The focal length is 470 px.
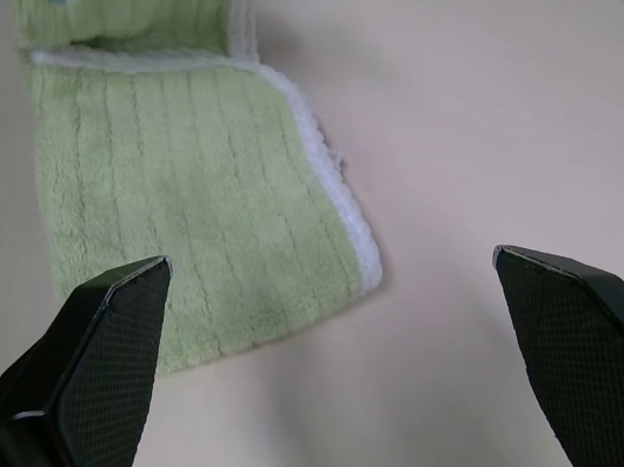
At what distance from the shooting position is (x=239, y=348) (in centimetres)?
16.3

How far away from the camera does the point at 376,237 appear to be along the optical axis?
0.20 meters

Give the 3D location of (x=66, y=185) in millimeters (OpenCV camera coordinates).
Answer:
(-103, -20, 189)

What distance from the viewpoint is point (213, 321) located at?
0.550 feet

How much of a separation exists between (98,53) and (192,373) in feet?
0.56

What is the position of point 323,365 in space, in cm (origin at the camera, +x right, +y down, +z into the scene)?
(0.4, 4.7, 16.5)

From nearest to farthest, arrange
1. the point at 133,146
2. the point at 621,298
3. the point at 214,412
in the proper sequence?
the point at 621,298 < the point at 214,412 < the point at 133,146

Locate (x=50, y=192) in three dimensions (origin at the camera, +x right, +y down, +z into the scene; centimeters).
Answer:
(-10.9, -1.7, 18.6)

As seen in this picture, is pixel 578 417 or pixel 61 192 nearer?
pixel 578 417

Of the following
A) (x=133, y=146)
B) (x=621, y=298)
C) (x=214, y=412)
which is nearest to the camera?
(x=621, y=298)

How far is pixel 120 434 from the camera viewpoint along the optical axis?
0.228 feet

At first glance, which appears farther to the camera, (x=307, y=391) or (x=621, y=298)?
(x=307, y=391)

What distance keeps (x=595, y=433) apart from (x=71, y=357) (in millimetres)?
77

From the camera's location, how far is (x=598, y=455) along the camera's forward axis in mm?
70

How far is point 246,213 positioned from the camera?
0.640ft

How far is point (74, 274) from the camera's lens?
0.17 metres

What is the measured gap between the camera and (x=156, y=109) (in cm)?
22.1

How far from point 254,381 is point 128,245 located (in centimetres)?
7.3

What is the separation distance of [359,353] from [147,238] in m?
0.09

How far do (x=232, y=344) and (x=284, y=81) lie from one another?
0.484ft

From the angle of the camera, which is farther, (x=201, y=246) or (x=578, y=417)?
(x=201, y=246)

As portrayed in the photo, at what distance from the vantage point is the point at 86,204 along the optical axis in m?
0.19
